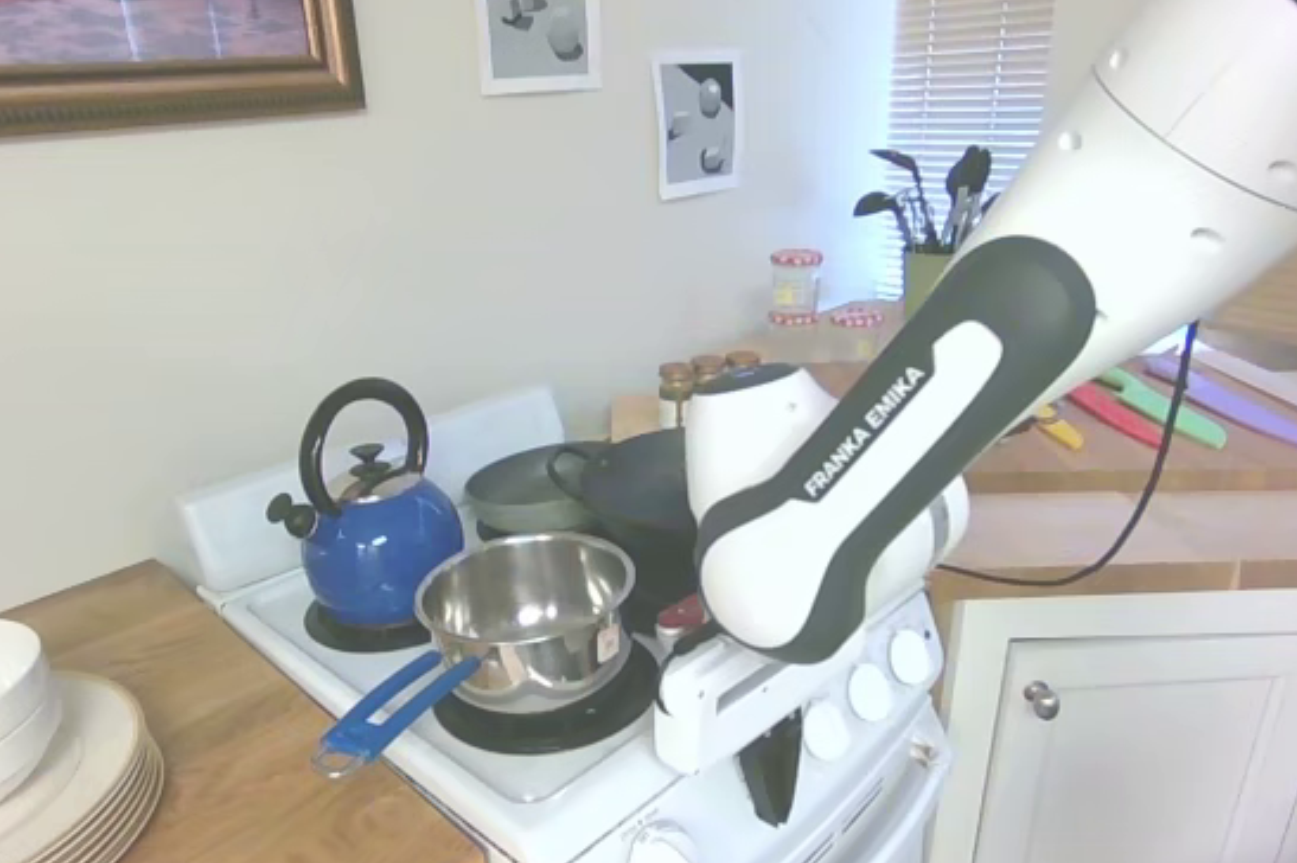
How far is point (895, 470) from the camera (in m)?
0.420
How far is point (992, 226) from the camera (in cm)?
39.3
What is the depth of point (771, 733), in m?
0.669
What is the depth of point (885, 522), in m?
0.430
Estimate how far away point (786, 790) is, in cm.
69.5
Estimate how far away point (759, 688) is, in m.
0.639
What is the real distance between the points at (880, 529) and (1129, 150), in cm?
18.2
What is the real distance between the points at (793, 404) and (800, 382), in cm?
1.7
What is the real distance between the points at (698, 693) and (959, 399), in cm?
28.0
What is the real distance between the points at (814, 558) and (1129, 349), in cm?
16.1
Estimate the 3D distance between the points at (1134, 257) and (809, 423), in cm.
21.6
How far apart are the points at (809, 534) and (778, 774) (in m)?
0.302
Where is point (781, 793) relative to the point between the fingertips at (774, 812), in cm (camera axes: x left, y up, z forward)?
-0.1, 2.1, -1.9
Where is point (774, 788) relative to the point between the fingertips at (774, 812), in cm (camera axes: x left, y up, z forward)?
0.6, 2.7, -2.6
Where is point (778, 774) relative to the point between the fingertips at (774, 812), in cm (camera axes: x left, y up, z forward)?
0.2, 3.7, -2.6
